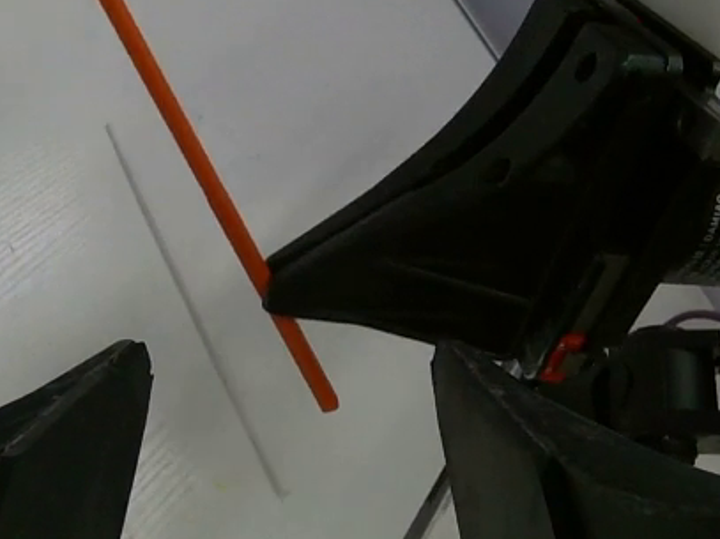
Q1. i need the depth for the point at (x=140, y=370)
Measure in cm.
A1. 14.1cm

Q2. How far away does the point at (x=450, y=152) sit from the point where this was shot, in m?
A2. 0.198m

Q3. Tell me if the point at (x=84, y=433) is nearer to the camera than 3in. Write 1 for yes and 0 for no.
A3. 0

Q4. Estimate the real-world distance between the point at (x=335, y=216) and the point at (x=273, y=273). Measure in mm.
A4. 25mm

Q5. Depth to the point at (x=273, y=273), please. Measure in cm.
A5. 20.7cm

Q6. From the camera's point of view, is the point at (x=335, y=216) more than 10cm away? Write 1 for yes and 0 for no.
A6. 1

